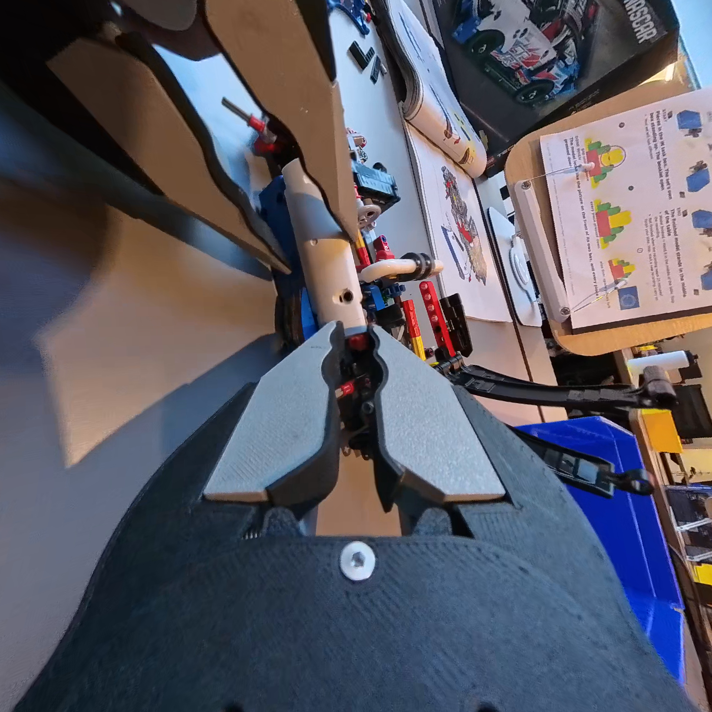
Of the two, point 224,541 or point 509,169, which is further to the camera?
point 509,169

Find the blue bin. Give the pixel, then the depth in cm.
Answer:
(624, 512), 42.3 cm

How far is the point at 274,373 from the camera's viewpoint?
100 millimetres

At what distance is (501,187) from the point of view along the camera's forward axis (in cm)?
64.7

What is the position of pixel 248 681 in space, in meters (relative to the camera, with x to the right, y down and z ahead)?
(-0.014, 0.042, 0.038)

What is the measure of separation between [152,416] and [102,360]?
0.028m

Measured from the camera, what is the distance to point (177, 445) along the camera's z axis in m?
0.126

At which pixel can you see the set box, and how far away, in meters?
[559,50], 0.458 meters

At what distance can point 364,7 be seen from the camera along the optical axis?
13.96 inches

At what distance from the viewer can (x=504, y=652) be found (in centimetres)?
4.1

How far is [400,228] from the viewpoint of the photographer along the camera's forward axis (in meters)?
0.300

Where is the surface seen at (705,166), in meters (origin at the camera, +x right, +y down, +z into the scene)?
(0.464, -0.252, 0.396)

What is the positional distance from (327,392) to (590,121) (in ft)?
1.910

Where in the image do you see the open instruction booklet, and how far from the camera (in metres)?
(458, 231), 0.404 metres

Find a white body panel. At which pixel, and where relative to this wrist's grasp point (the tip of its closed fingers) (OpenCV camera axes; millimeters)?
(327, 266), offset (-14, -31, -2)

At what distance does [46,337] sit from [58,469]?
46mm

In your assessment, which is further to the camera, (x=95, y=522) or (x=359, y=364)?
(x=359, y=364)

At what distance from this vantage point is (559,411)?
572mm

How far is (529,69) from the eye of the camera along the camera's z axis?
0.485 metres

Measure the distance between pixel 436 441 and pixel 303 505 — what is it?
0.036m

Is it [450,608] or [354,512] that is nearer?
[450,608]
